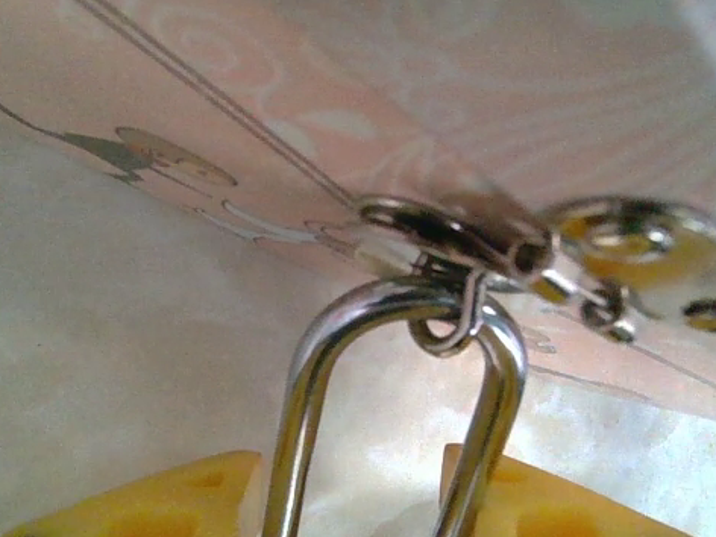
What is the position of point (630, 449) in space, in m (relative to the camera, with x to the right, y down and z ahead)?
(0.091, 0.060, 0.201)

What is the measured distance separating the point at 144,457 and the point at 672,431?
0.20 meters

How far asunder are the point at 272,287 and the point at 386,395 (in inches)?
1.48

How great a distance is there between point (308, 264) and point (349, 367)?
2.6 centimetres

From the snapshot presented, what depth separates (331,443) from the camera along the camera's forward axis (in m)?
0.12

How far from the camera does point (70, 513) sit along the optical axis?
69mm

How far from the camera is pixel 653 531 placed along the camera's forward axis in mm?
67

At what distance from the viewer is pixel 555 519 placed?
0.238 feet

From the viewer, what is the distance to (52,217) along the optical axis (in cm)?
8.4

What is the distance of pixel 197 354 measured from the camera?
10.0 cm

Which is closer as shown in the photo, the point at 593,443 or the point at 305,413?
the point at 305,413

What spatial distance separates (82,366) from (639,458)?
18.8 cm

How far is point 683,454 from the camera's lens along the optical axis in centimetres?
23.0

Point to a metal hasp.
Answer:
(657, 252)

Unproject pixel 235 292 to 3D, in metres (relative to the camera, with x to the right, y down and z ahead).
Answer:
(-0.021, 0.004, 0.103)

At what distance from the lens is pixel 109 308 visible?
0.09 m

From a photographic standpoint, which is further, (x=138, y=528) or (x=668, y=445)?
(x=668, y=445)

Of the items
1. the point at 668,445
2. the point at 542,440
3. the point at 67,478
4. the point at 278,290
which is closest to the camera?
the point at 67,478
